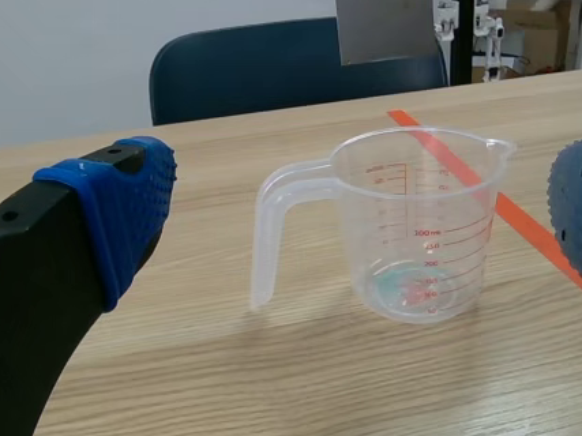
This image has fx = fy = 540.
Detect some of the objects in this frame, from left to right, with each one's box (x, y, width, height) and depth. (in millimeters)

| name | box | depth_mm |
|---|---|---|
| dark blue chair | [150, 18, 298, 107] | 813 |
| clear plastic measuring cup | [251, 128, 264, 195] | 243 |

